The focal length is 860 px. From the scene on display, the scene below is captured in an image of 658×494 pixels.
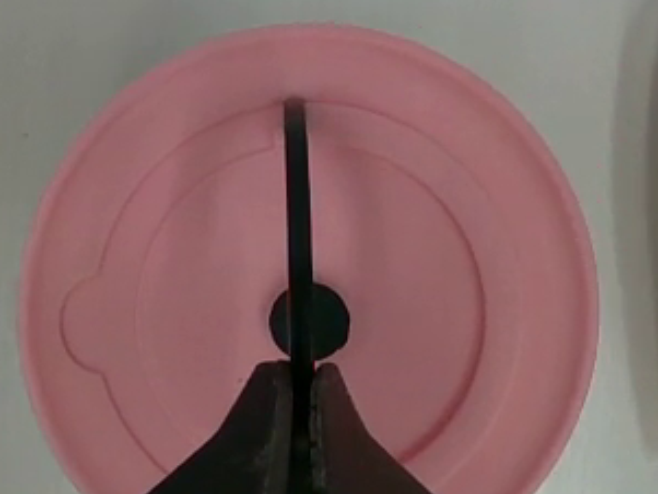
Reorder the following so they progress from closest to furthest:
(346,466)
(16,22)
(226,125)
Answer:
(346,466) < (226,125) < (16,22)

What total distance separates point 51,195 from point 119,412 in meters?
0.05

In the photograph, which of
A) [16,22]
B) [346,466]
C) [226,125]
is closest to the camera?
[346,466]

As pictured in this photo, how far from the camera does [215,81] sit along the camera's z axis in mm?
170

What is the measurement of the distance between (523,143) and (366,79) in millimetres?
35

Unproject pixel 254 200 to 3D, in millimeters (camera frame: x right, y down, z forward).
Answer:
(-15, -10, 175)

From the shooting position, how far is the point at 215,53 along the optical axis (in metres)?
0.17

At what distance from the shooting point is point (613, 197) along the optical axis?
360 millimetres

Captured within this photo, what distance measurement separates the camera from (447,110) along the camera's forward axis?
174mm

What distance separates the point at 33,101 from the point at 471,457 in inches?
8.95

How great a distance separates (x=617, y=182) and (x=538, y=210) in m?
0.20

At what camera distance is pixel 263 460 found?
9.8cm

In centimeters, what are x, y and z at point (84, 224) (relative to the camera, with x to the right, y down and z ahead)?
(-5.0, -0.5, 17.3)

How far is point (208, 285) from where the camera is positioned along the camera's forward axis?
0.580ft

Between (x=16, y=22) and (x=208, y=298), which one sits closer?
(x=208, y=298)

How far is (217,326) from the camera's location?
0.582 ft

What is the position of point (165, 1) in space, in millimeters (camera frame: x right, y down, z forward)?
(-64, -95, 330)

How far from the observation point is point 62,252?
0.17 m

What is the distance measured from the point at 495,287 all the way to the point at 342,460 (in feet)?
0.29

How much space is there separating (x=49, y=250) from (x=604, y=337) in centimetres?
26.0

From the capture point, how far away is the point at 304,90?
172mm

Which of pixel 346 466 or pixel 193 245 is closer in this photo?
pixel 346 466
